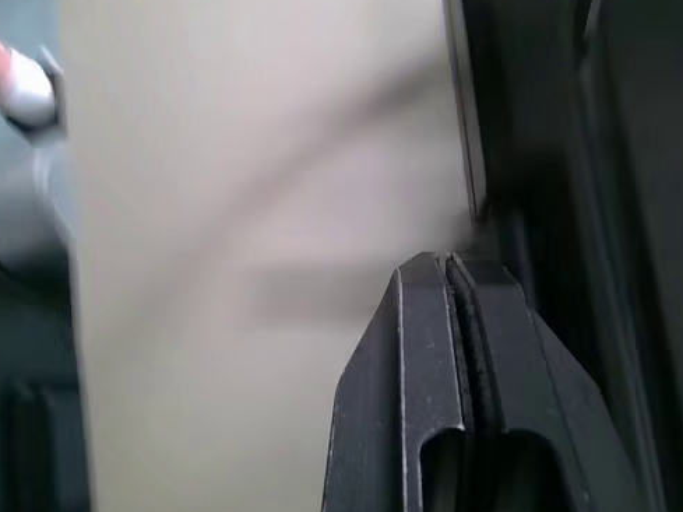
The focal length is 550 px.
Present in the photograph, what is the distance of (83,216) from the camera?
0.472 feet

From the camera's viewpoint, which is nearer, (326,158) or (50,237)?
(326,158)

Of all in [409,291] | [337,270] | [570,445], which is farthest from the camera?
[337,270]

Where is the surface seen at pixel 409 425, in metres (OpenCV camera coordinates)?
(0.007, 0.018, 0.059)

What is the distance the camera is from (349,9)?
0.147 meters

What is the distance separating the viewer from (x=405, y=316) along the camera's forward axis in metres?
0.072

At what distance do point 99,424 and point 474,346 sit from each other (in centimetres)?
10.2

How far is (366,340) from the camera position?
0.074m

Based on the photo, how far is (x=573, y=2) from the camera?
0.323 feet

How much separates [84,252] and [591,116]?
0.121 meters

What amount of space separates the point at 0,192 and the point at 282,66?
0.724 ft

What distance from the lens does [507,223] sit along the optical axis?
9.6 cm

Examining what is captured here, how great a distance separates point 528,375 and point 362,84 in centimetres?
10.0

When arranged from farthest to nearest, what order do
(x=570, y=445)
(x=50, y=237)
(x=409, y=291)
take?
1. (x=50, y=237)
2. (x=409, y=291)
3. (x=570, y=445)

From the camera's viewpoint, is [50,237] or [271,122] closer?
[271,122]

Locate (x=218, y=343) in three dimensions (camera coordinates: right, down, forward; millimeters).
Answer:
(-29, 21, 134)

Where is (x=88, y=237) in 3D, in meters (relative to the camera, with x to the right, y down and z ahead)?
(-0.065, -0.005, 0.143)

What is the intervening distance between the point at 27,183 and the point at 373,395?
0.286 metres

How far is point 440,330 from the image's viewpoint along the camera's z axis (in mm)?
70

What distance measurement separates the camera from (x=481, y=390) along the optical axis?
0.064 metres

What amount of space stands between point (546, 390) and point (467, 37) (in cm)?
7.6

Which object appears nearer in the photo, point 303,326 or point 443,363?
point 443,363

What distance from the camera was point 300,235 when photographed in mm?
137
